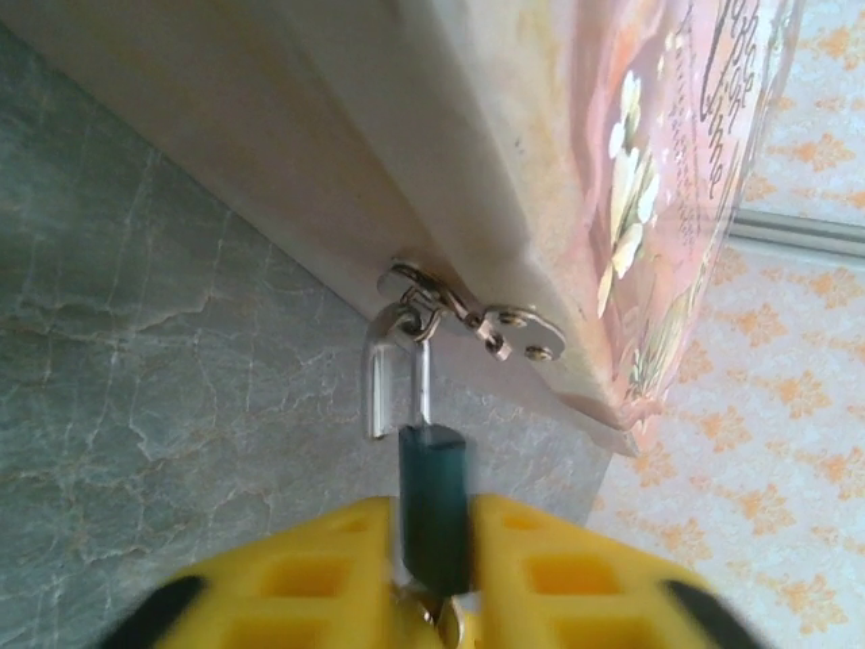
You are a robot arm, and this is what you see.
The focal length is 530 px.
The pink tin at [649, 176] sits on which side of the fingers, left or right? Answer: right
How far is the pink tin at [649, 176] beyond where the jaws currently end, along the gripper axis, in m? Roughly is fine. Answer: 0.03
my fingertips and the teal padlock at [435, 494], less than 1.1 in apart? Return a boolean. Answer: True
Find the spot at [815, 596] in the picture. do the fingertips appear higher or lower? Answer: Higher
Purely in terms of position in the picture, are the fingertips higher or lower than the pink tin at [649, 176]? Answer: Lower
